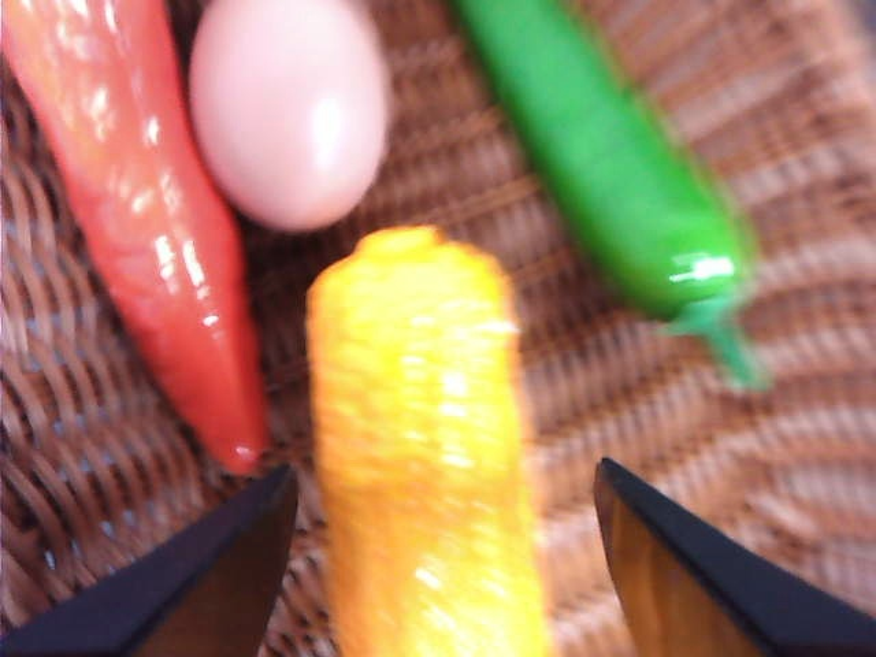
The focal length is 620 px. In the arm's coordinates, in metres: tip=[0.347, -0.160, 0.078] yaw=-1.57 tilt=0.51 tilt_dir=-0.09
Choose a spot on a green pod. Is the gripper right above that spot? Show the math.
Green pod: pixel (616, 179)
Where the gripper would land: (453, 478)
Offset right in the image ≈ 0.038 m
Offset up in the image ≈ 0.066 m
Image right, in the arm's axes = (cos(yaw), sin(yaw)) = (cos(-1.57), sin(-1.57)) = (0.001, -1.000)
Image up, in the arm's axes = (-sin(yaw), cos(yaw)) = (1.000, 0.001)
Move = offset right · image right + offset up · image up = 0.038 · (0.001, -1.000) + 0.066 · (1.000, 0.001) = (0.066, -0.038) m
Goal = tip + move = (0.347, -0.160) + (0.066, -0.038) = (0.413, -0.198) m
Length of the move = √(0.066² + (-0.038)²) = 0.076 m
Lined up (within 0.02 m)? 0.076 ≥ 0.02, so no
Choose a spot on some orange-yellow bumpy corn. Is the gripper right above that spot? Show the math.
Orange-yellow bumpy corn: pixel (426, 453)
Where the gripper would land: (453, 478)
Offset right in the image ≈ -0.005 m
Offset up in the image ≈ 0.006 m
Image right, in the arm's axes = (cos(yaw), sin(yaw)) = (cos(-1.57), sin(-1.57)) = (0.001, -1.000)
Image up, in the arm's axes = (-sin(yaw), cos(yaw)) = (1.000, 0.001)
Move = offset right · image right + offset up · image up = -0.005 · (0.001, -1.000) + 0.006 · (1.000, 0.001) = (0.006, 0.005) m
Goal = tip + move = (0.347, -0.160) + (0.006, 0.005) = (0.353, -0.155) m
Length of the move = √(0.006² + 0.005²) = 0.008 m
Lined up (within 0.02 m)? 0.008 < 0.02, so yes
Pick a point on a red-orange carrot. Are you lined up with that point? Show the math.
Red-orange carrot: pixel (152, 205)
Where the gripper would land: (453, 478)
Offset right in the image ≈ -0.063 m
Offset up in the image ≈ 0.057 m
Image right, in the arm's axes = (cos(yaw), sin(yaw)) = (cos(-1.57), sin(-1.57)) = (0.001, -1.000)
Image up, in the arm's axes = (-sin(yaw), cos(yaw)) = (1.000, 0.001)
Move = offset right · image right + offset up · image up = -0.063 · (0.001, -1.000) + 0.057 · (1.000, 0.001) = (0.057, 0.063) m
Goal = tip + move = (0.347, -0.160) + (0.057, 0.063) = (0.404, -0.097) m
Length of the move = √(0.057² + 0.063²) = 0.085 m
Lined up (within 0.02 m)? 0.085 ≥ 0.02, so no
